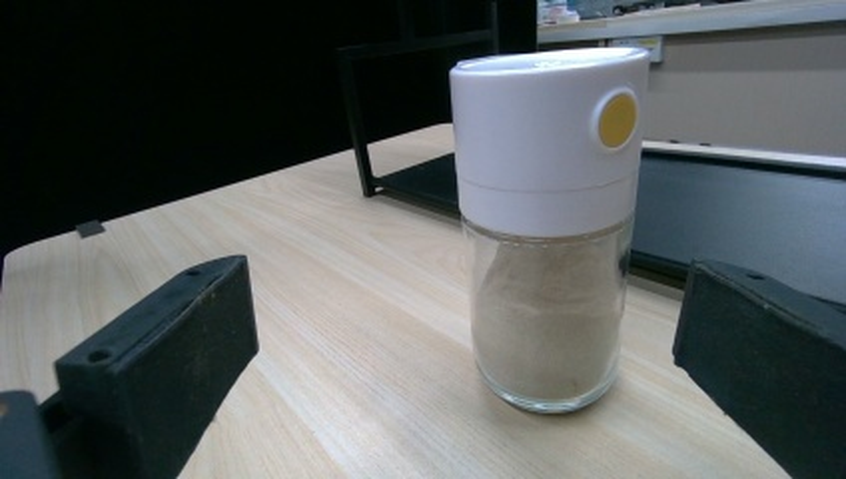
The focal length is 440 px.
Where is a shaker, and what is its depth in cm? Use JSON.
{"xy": [543, 218], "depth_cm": 13.2}
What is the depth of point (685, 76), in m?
1.422
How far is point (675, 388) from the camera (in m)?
0.171
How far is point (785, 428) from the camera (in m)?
0.070
